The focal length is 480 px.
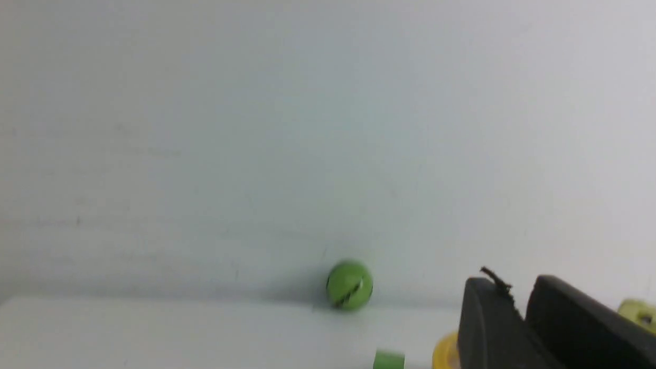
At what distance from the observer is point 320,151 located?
1.990 feet

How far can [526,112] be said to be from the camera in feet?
1.995

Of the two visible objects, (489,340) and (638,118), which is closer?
(489,340)

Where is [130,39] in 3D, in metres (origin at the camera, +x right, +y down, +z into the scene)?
(-0.230, -0.169, 0.562)

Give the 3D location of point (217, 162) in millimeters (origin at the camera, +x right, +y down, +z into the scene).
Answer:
(-140, -27, 603)

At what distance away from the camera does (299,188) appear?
2.021ft

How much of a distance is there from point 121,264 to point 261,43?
338 mm

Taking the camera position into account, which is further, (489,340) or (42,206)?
(42,206)

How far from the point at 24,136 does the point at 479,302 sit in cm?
63.3

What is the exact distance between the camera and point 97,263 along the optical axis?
0.623 m

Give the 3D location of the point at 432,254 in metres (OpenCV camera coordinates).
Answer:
(0.142, 0.096, 0.647)

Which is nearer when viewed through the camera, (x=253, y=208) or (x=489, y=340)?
(x=489, y=340)

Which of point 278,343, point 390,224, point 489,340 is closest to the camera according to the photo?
point 489,340

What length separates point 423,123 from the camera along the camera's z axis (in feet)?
1.984

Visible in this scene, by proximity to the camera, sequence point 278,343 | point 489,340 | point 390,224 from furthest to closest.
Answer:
1. point 390,224
2. point 278,343
3. point 489,340

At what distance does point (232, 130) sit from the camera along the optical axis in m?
0.594

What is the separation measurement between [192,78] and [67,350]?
12.90 inches

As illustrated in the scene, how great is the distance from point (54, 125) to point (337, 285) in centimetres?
39.9

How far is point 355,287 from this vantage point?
602mm

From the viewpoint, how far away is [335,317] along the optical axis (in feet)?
2.009

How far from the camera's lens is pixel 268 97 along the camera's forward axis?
58.7cm

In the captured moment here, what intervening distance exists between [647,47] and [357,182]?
0.395 metres

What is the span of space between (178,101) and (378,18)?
260 millimetres
